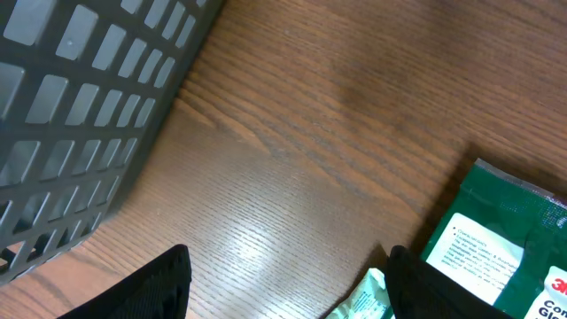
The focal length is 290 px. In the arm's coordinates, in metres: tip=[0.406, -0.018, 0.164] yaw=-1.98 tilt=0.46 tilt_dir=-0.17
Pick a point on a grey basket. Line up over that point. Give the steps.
Grey basket: at (97, 54)
Going straight down, the gripper lands at: (306, 194)
Error right in the image ≈ -0.109 m
Error up in the image ≈ 0.090 m
Image right, in the arm's axes = (cos(yaw), sin(yaw)) = (cos(-1.98), sin(-1.98)) = (-0.398, -0.917)
Image up, in the arm's axes = (-sin(yaw), cos(yaw)) = (0.917, -0.398)
Move = error right × image right + error up × image up = -0.109 × (-0.398, -0.917) + 0.090 × (0.917, -0.398) = (0.126, 0.064) m
Target = tip + move = (0.406, -0.018) + (0.126, 0.064) = (0.532, 0.046) m
Length of the move = √(0.126² + 0.064²) = 0.141 m
Lined up already (within 0.02 m)? 0.141 ≥ 0.02, so no
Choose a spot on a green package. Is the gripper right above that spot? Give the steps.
Green package: at (497, 247)
Going straight down, the gripper lands at: (306, 194)
Error right in the image ≈ 0.142 m
Error up in the image ≈ -0.030 m
Image right, in the arm's axes = (cos(yaw), sin(yaw)) = (cos(-1.98), sin(-1.98)) = (-0.398, -0.917)
Image up, in the arm's axes = (-sin(yaw), cos(yaw)) = (0.917, -0.398)
Move = error right × image right + error up × image up = 0.142 × (-0.398, -0.917) + (-0.030) × (0.917, -0.398) = (-0.084, -0.118) m
Target = tip + move = (0.406, -0.018) + (-0.084, -0.118) = (0.322, -0.136) m
Length of the move = √((-0.084)² + (-0.118)²) = 0.145 m
Lined up (within 0.02 m)? 0.145 ≥ 0.02, so no
